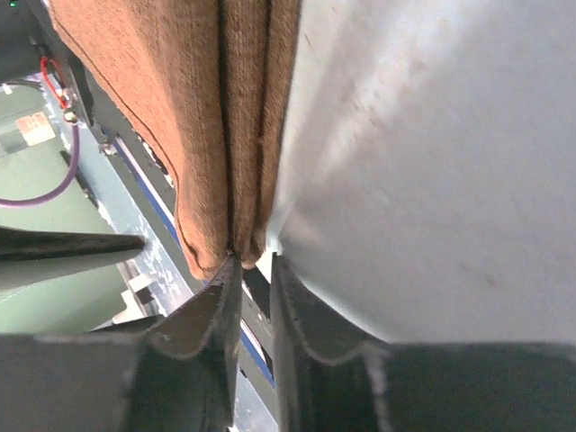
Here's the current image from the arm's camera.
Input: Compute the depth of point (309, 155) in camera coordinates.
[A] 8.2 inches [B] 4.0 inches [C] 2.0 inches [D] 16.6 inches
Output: B
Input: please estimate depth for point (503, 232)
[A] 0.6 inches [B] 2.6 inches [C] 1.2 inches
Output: B
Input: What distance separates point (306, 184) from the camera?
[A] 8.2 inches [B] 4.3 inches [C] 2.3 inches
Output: B
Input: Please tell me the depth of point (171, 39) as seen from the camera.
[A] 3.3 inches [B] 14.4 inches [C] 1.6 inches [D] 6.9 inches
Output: A
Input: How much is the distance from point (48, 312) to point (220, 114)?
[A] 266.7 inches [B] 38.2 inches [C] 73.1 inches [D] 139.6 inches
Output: C
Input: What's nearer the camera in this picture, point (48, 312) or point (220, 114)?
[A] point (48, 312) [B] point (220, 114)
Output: B
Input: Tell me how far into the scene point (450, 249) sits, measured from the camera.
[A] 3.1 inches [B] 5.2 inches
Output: A
